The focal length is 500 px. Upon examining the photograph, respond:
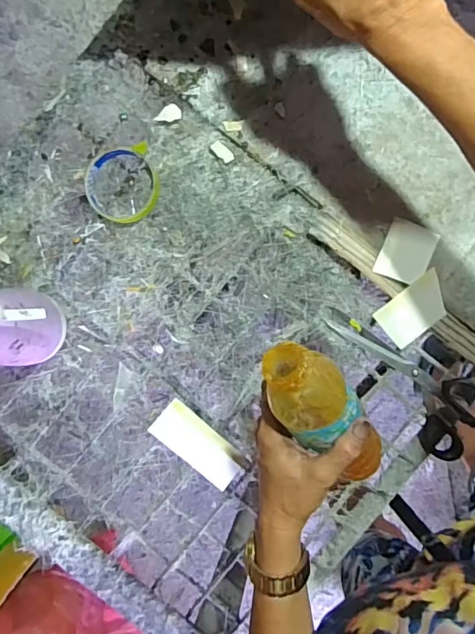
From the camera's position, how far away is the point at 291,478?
1.348 ft

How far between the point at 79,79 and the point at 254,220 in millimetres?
259

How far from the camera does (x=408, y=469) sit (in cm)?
59.8

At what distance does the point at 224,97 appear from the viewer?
579 mm

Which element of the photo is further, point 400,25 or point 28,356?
point 28,356

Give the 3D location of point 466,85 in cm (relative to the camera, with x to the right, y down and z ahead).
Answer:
(15.9, -16.1, 35.0)

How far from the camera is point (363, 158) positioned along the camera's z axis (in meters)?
0.578

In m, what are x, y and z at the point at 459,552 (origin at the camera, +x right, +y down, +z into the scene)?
(0.292, 0.311, 0.666)

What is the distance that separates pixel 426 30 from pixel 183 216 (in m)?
0.318

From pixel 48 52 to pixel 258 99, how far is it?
40.05 inches

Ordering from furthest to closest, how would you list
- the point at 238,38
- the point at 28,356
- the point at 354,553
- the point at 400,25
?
the point at 354,553 → the point at 238,38 → the point at 28,356 → the point at 400,25

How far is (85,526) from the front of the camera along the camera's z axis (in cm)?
59.0

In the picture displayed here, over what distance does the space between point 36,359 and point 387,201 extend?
1.400ft

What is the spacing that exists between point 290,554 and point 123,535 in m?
0.249

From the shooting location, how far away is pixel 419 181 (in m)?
0.584

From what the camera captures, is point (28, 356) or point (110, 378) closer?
point (28, 356)

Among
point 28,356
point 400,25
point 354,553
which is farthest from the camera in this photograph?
point 354,553

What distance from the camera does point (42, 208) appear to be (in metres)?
0.589

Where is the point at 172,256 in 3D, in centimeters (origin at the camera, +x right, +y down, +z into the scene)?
(-7.7, -7.1, 59.5)

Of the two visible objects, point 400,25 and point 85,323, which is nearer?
point 400,25

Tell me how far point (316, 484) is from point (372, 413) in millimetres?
220

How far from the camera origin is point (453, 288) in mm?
581

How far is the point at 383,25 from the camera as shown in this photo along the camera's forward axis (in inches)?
14.36
